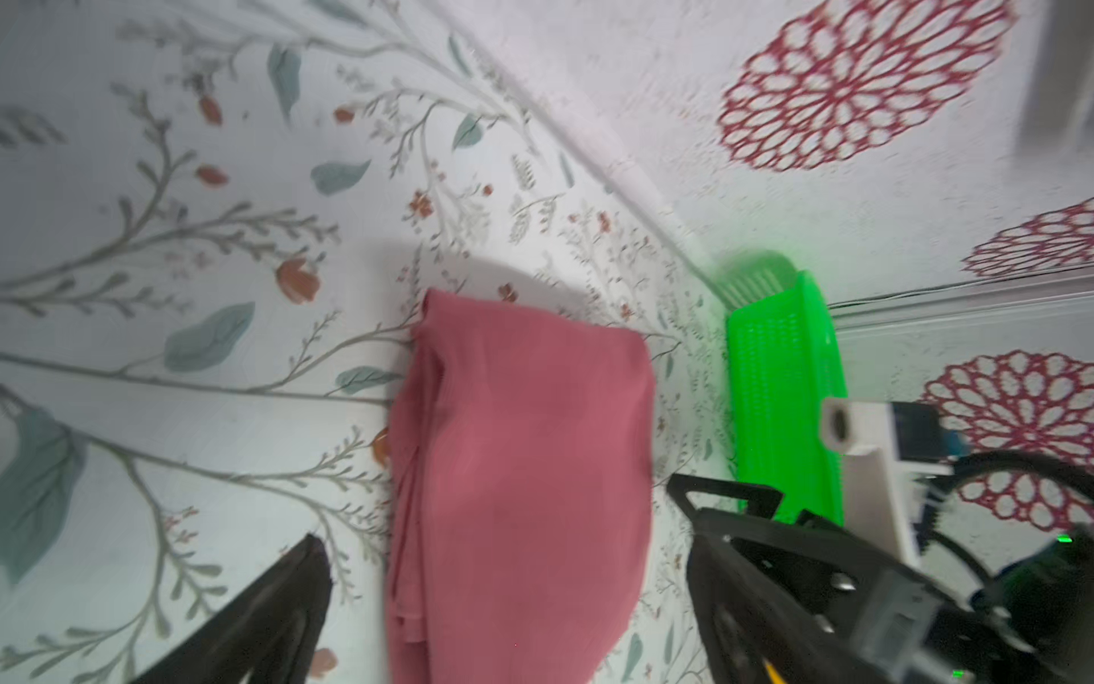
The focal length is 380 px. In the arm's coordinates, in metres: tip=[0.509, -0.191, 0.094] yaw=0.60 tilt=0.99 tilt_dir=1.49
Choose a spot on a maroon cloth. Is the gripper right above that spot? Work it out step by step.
Maroon cloth: pixel (522, 414)
Going straight down, the gripper lands at: (380, 512)
Offset right in the picture ≈ 0.055 m
Offset up in the picture ≈ 0.036 m
Picture right, in the arm's axes = (cos(yaw), sin(yaw)) = (cos(0.60), sin(0.60)) = (0.825, 0.565)
Picture up, in the arm's axes = (-sin(yaw), cos(yaw)) = (-0.565, 0.825)
Move = offset right × picture right + offset up × picture up = 0.055 × (0.825, 0.565) + 0.036 × (-0.565, 0.825) = (0.025, 0.061) m
Target = tip + move = (0.509, -0.191) + (0.025, 0.061) = (0.534, -0.130) m
Distance to move = √(0.025² + 0.061²) = 0.066 m
Lined up (within 0.02 m)? 0.066 ≥ 0.02, so no
